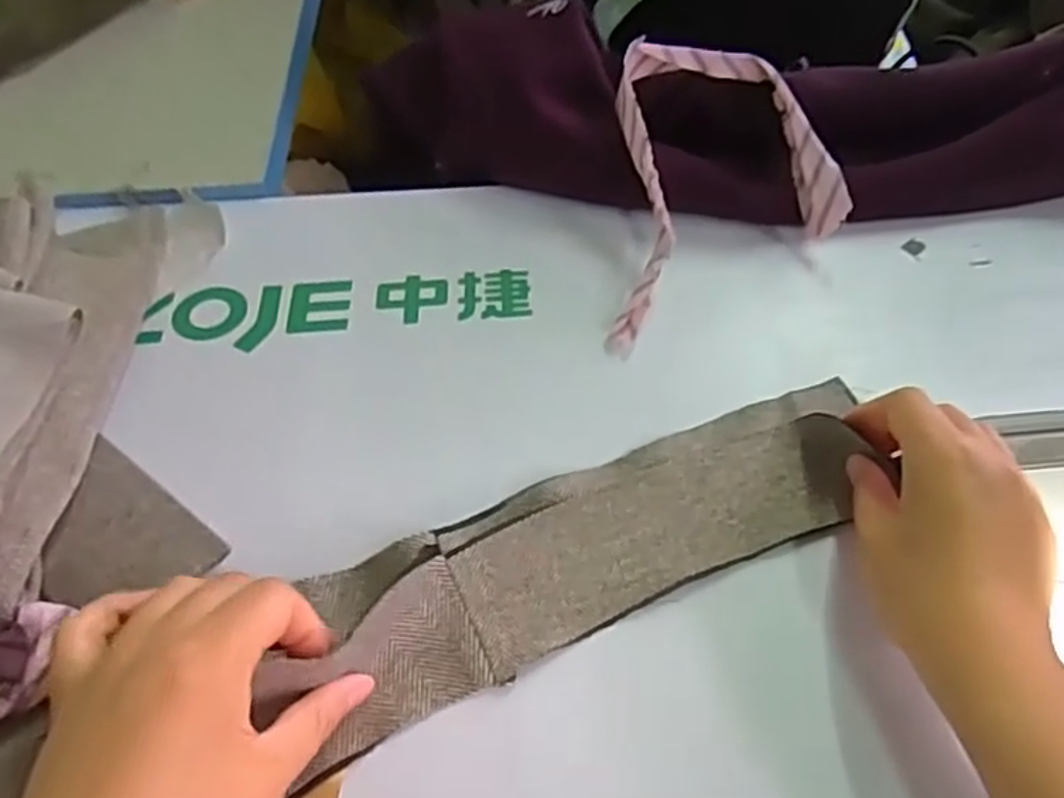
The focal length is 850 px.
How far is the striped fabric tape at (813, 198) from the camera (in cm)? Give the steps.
Endpoints: (632, 43), (630, 351)
Real span ~ 17.6 cm
Span in the image = sqrt((632 - 630)**2 + (351 - 43)**2) = 308 px
Distance = focal length * real span / span in the image = 850 * 17.6 / 308 = 48.6 cm
